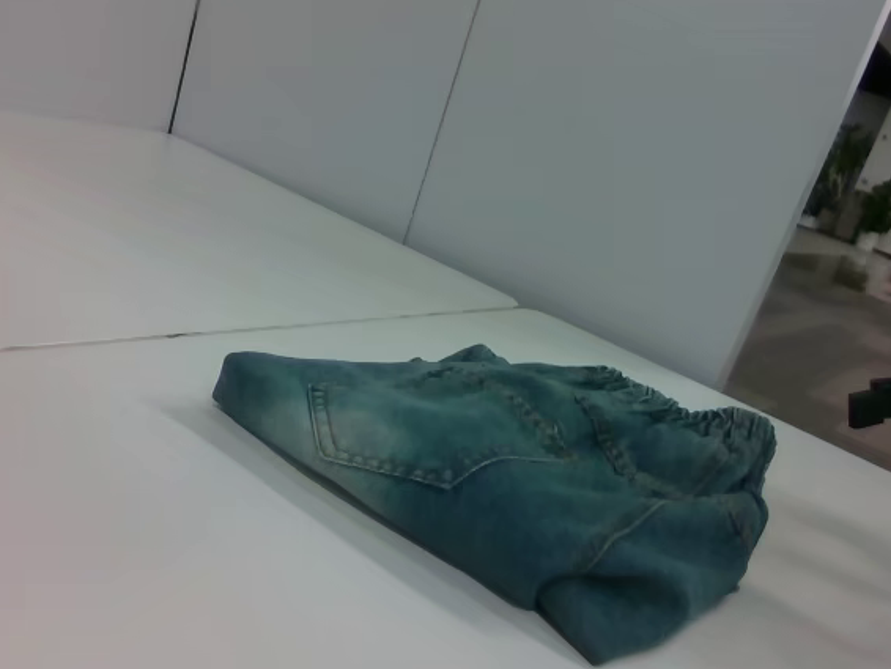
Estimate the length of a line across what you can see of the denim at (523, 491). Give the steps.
True span ≈ 29.1 cm
Endpoints: (215, 395), (747, 561)
Apparent span = √((747 - 215)² + (561 - 395)²) = 557 px
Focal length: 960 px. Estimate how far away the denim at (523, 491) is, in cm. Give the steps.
Depth = focal length · true span / apparent span = 960 · 29.1 / 557 = 50.2 cm
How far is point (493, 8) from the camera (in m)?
1.027
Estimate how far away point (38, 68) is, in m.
1.120
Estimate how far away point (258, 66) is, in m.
1.220
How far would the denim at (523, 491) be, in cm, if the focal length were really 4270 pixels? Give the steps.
Depth = focal length · true span / apparent span = 4270 · 29.1 / 557 = 223.1 cm
